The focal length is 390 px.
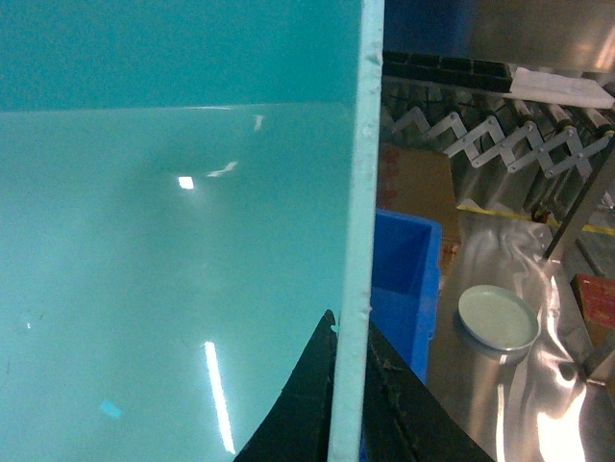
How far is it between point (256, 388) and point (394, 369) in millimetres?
85

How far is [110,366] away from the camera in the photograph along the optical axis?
16.0cm

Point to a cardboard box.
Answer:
(413, 192)

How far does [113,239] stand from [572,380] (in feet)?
3.12

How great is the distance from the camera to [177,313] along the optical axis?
0.531 ft

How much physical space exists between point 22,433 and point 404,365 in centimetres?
16.8

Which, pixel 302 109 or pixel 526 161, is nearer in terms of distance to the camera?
pixel 302 109

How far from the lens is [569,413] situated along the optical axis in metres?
0.76

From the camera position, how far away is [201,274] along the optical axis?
0.540ft

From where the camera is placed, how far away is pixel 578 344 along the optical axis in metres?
0.89

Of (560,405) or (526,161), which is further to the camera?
(526,161)

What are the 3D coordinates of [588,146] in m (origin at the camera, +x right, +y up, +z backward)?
(0.815, 0.274, -1.137)

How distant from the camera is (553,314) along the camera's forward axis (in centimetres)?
95.5

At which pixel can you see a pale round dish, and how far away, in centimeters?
(498, 318), 93.3 centimeters

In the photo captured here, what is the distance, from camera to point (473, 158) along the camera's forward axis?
1.25 m

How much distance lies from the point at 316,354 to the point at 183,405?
0.313ft

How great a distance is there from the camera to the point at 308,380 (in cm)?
7.5

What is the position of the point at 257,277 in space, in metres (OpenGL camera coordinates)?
(-0.023, -0.016, -0.160)

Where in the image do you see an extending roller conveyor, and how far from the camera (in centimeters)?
(500, 135), 118.6 centimeters

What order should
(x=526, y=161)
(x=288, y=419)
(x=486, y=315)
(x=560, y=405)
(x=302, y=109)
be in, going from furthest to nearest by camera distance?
(x=526, y=161), (x=486, y=315), (x=560, y=405), (x=302, y=109), (x=288, y=419)
